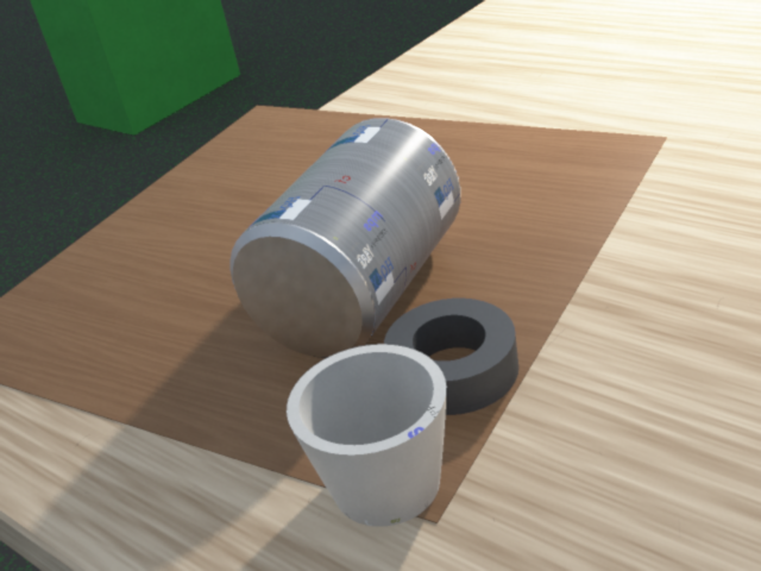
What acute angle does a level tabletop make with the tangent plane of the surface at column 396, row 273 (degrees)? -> 89°
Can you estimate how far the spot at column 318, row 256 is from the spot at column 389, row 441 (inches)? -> 4 inches
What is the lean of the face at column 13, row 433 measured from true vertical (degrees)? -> 90°
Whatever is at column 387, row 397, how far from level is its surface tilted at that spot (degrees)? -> 80°
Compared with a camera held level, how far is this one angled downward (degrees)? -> 34°
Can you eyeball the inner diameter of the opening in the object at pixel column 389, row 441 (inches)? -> 2 inches
